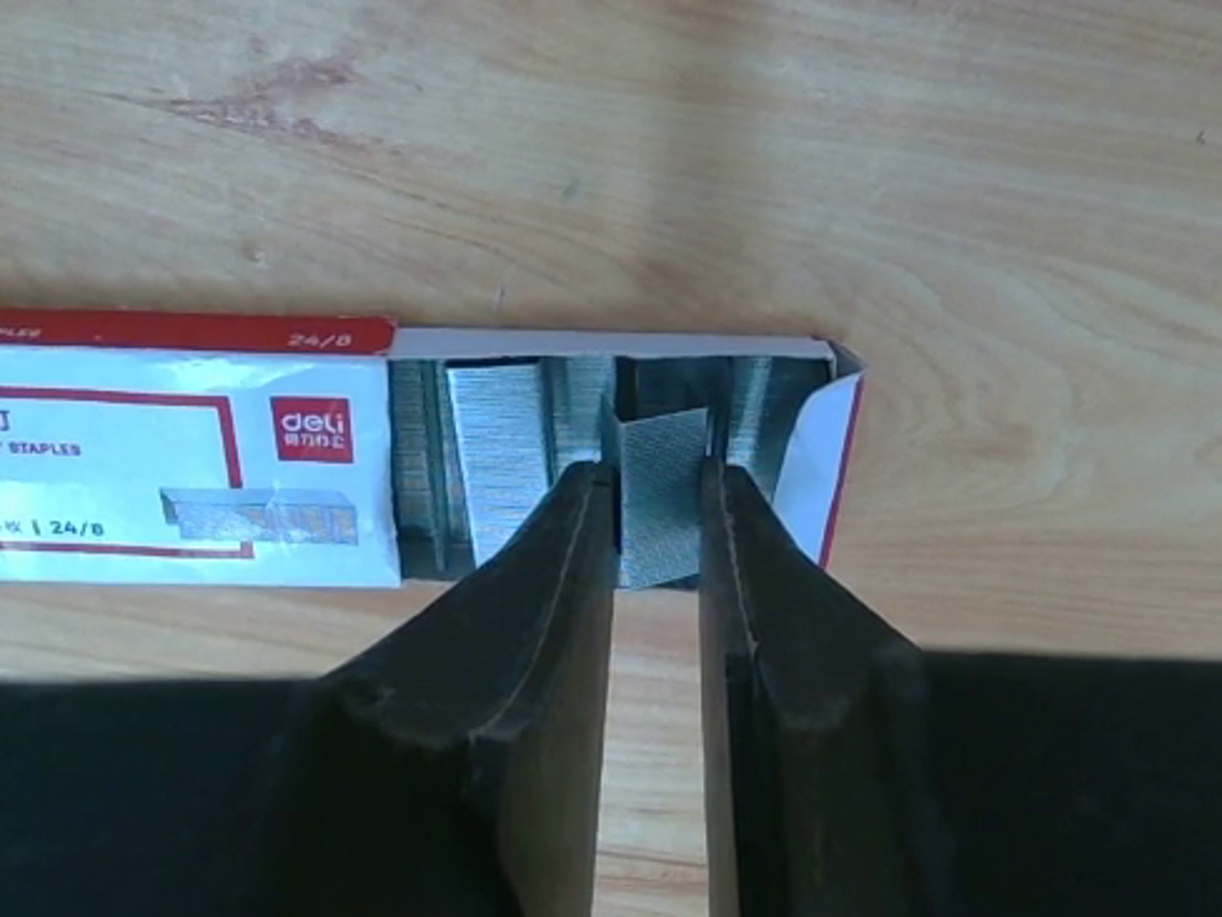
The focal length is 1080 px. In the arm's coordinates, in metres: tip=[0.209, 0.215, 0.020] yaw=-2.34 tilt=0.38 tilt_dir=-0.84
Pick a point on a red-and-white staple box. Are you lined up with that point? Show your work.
Red-and-white staple box: at (141, 459)
Where the gripper would land: (608, 457)
Error right in the picture ≈ -0.062 m
Error up in the picture ≈ 0.009 m
Picture right, in the arm's axes = (cos(yaw), sin(yaw)) = (cos(-2.34), sin(-2.34)) = (-0.696, -0.718)
Picture up, in the arm's axes = (-sin(yaw), cos(yaw)) = (0.718, -0.696)
Move = error right × picture right + error up × picture up = -0.062 × (-0.696, -0.718) + 0.009 × (0.718, -0.696) = (0.050, 0.038) m
New position = tip + move = (0.209, 0.215) + (0.050, 0.038) = (0.259, 0.253) m
Distance to move = √(0.050² + 0.038²) = 0.063 m
Lined up (within 0.02 m)? 0.063 ≥ 0.02, so no
